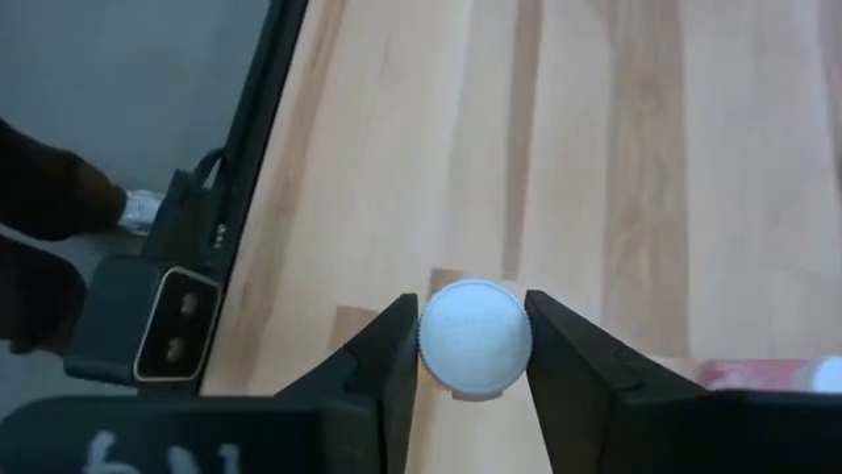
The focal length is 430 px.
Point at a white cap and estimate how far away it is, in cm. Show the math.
Position in the image: (475, 333)
Edges: (434, 296), (516, 379)
Span in pixels = sqrt((516 - 434)^2 + (379 - 296)^2) = 117 px
Physical span: about 2.6 cm
Depth = focal length * physical span / span in pixels = 430 * 2.6 / 117 = 9.6 cm
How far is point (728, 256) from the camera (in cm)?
22.5
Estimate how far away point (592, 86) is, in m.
0.249
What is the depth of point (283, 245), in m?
0.214
